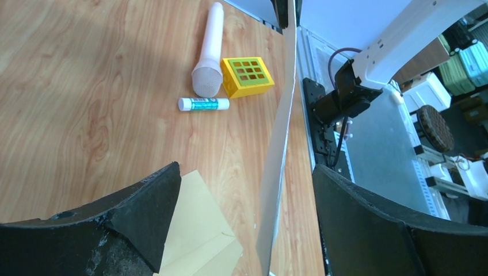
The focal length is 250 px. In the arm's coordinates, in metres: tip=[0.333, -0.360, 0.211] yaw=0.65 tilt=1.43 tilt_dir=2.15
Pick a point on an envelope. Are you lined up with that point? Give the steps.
Envelope: at (202, 245)
Spot straight below the gripper: (163, 225)
Gap right in the picture ≈ 0.052 m
Gap up in the picture ≈ -0.019 m
Picture right, in the arm's axes = (cos(yaw), sin(yaw)) = (cos(0.65), sin(0.65)) = (0.796, 0.605)
Picture up, in the arm's axes = (-sin(yaw), cos(yaw)) = (-0.605, 0.796)
Move = gap right * picture right + gap up * picture up = 0.052 * (0.796, 0.605) + (-0.019) * (-0.605, 0.796) = (0.053, 0.016) m
Goal = tip + move = (0.333, -0.360) + (0.053, 0.016) = (0.386, -0.344) m
Length of the move = sqrt(0.053^2 + 0.016^2) = 0.055 m
Lined up (within 0.02 m)? 0.055 >= 0.02, so no
